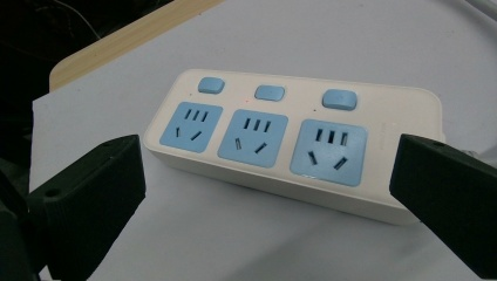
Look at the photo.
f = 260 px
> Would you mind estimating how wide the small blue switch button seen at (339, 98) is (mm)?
11 mm
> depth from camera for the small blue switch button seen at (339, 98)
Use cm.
14.2 cm
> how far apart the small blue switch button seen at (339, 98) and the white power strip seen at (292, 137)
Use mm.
34 mm
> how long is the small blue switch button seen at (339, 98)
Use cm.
1.8 cm
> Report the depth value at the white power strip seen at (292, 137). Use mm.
140 mm
